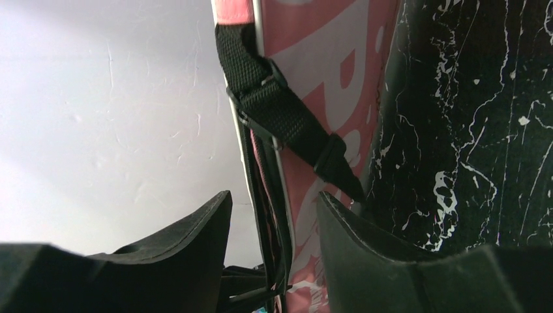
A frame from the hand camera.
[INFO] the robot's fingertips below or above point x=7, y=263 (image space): above
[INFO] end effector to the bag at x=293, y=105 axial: 2.0 cm
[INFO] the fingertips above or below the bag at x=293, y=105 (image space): below
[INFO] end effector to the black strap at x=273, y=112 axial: 1.6 cm
